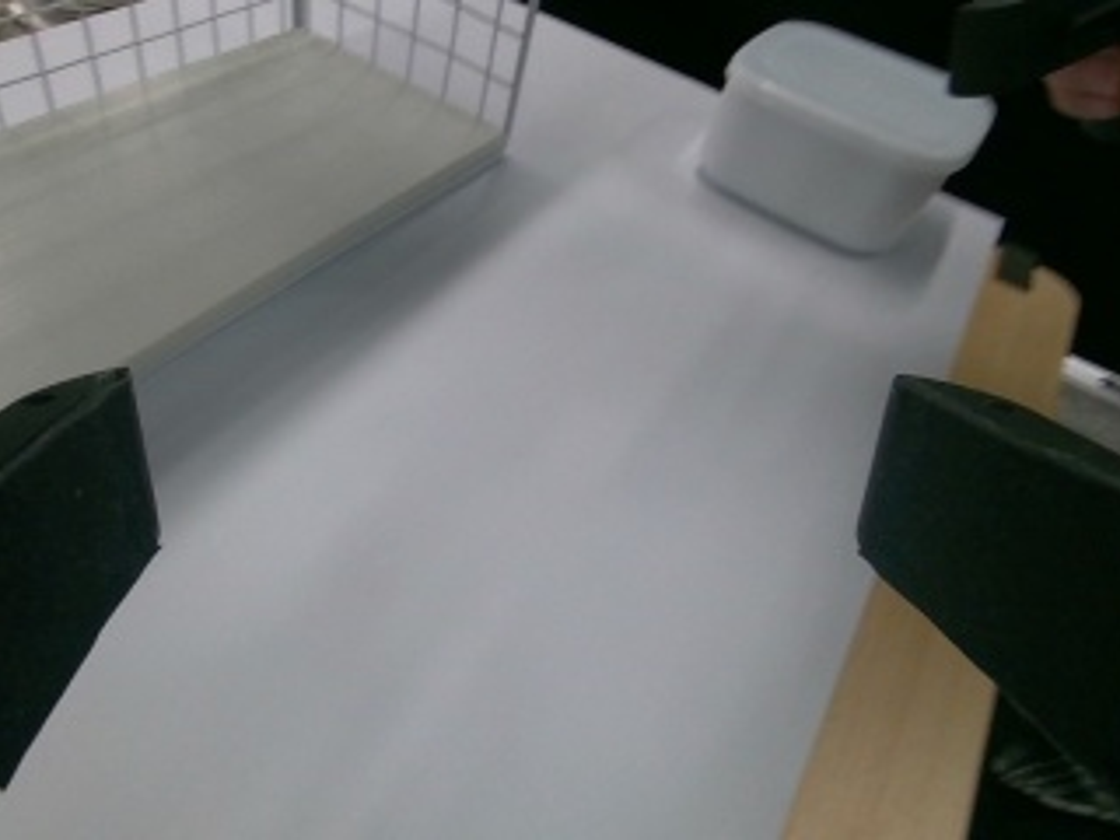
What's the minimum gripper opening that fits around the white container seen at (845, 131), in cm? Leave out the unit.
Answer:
11.5
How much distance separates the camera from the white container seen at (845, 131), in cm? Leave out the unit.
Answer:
36.6
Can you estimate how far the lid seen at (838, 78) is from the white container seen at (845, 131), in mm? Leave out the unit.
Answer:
43
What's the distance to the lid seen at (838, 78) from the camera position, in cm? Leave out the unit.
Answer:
38.8
